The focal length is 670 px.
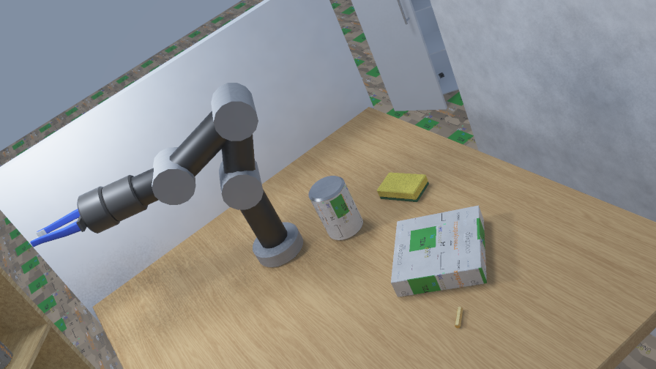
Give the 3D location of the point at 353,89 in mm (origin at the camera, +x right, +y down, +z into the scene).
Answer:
(62, -231, 1630)

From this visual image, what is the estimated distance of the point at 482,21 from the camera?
5.138 ft

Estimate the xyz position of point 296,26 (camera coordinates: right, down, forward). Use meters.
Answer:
(-0.070, -0.353, 1.496)

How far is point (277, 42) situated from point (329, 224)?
18.00 inches

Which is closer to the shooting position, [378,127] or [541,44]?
[541,44]

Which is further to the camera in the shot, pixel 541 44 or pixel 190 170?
pixel 541 44

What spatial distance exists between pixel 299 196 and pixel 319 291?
318mm

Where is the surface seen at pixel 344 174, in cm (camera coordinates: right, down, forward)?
(3.6, -2.2, 147.8)

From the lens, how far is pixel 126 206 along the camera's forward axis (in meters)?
1.196

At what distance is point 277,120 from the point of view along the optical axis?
154.8 centimetres

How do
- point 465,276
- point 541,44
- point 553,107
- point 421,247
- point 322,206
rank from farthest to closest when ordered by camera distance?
1. point 553,107
2. point 541,44
3. point 322,206
4. point 421,247
5. point 465,276

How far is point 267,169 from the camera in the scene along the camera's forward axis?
1577 millimetres

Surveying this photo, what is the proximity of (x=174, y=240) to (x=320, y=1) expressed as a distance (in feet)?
2.074

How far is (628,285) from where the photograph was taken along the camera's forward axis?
970mm

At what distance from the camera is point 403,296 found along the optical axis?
1125mm

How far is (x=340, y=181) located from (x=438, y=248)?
0.795ft

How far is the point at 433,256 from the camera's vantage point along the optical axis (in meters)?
1.117

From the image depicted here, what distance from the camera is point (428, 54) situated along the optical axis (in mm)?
2903

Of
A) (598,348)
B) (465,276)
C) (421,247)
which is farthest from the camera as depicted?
(421,247)

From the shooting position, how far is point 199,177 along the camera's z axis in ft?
4.893

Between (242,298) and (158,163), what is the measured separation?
0.303 m

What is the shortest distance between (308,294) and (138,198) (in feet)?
1.157

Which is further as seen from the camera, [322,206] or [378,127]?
[378,127]
